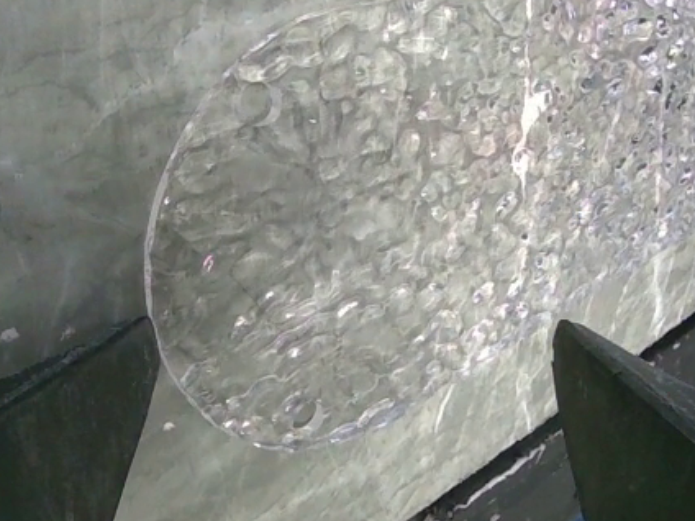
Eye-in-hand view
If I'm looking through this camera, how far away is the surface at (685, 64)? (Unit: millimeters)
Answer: 261 millimeters
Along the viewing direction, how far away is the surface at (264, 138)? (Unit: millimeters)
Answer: 158 millimeters
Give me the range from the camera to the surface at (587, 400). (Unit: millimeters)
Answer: 121 millimeters
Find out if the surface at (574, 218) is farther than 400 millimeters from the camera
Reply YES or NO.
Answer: NO
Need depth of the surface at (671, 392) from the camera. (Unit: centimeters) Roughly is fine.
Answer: 10 centimeters
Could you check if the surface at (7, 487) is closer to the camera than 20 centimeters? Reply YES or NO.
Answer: YES
